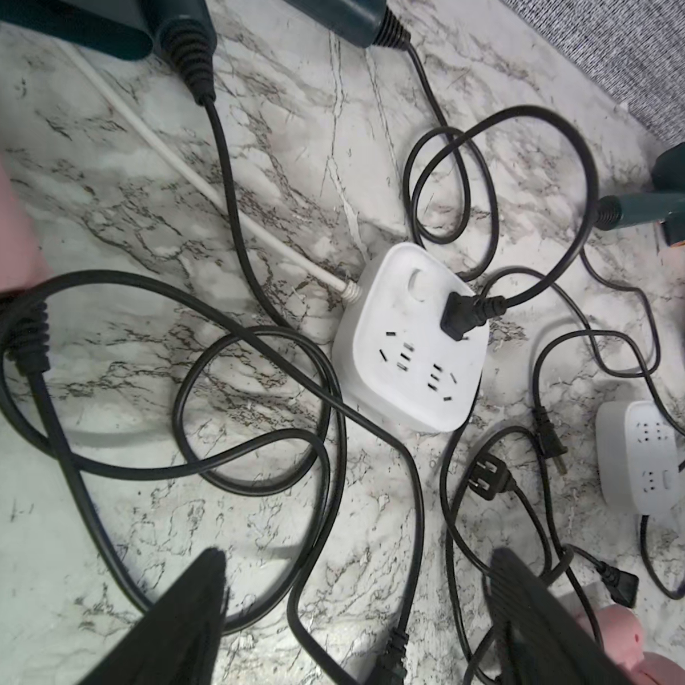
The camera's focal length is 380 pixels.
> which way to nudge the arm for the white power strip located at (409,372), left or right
right
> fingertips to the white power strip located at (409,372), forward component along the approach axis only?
about 0.133 meters
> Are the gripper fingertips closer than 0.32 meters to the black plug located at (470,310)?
yes
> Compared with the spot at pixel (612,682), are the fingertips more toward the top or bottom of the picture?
top
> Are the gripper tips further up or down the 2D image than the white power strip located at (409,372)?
down
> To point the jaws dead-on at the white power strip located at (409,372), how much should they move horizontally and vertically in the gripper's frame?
right: 0.034 meters / down: 0.025 meters
